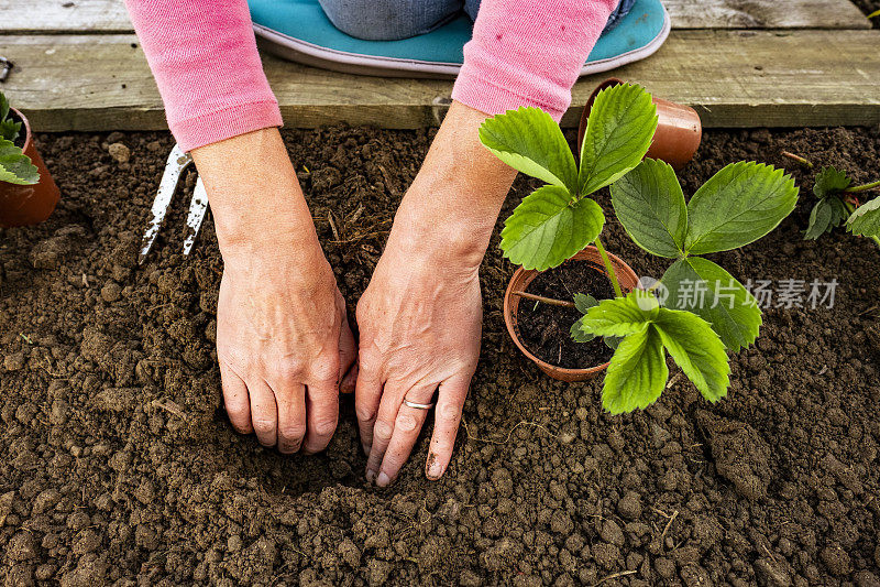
How far into the scene is the pot in soil @ (x=562, y=314), counting from the camera? -> About 61.4 centimeters
How far into the scene is the green strawberry plant @ (x=651, y=230), counting from the camera? -> About 49.4 centimeters
How far into the scene is the terracotta plant pot @ (x=524, y=284), counting from the camera? -> About 61.3 centimeters
Looking at the picture, what's the actual width of the pot in soil @ (x=562, y=314)? -> About 8.6 centimeters
How wide is the terracotta plant pot @ (x=524, y=284) where the fingers would close on it? -> About 8.6 centimeters
In this image, is the green strawberry plant @ (x=651, y=230) narrower than 42 centimeters? (yes/no) -> Yes
